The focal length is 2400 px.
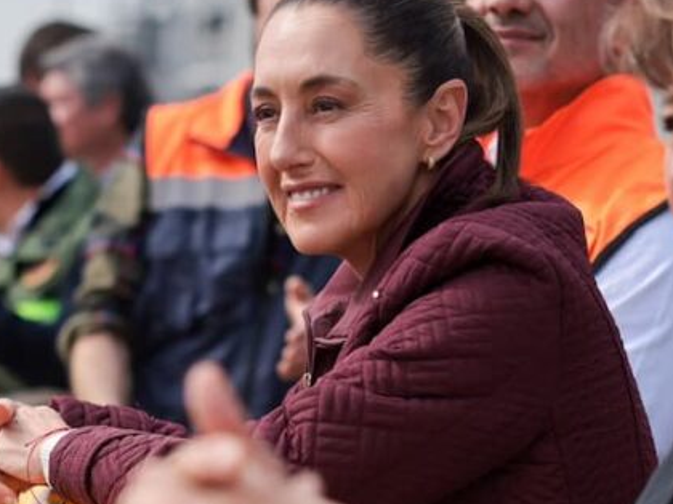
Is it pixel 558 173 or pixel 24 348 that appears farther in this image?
pixel 24 348

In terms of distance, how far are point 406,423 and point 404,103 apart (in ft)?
2.23

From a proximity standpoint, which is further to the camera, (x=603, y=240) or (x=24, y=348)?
(x=24, y=348)

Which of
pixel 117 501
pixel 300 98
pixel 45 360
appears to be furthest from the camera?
pixel 45 360

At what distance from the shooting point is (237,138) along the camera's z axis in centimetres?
528

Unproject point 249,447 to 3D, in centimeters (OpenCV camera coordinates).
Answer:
(-6, 13, 162)

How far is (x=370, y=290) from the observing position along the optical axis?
316cm

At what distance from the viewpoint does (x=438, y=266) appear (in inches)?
115

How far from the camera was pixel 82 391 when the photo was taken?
533 centimetres

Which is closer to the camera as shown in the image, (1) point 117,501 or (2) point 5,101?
(1) point 117,501

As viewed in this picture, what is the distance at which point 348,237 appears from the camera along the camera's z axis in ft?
10.9

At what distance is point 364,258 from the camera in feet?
11.1

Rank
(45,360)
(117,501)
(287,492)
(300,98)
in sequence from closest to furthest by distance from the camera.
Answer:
(287,492)
(117,501)
(300,98)
(45,360)

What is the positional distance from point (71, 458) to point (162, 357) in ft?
8.33

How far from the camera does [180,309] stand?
17.9ft

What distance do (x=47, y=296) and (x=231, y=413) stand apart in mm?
4254

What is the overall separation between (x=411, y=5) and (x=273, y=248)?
204 centimetres

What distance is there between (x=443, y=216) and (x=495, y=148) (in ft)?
0.48

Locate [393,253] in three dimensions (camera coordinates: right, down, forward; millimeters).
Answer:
(77, 2, 3235)

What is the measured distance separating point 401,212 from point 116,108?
362 cm

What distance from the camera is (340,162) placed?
3.31 meters

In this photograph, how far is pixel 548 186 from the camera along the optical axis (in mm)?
4300

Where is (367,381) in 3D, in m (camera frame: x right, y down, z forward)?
(0.04, 0.15, 2.84)
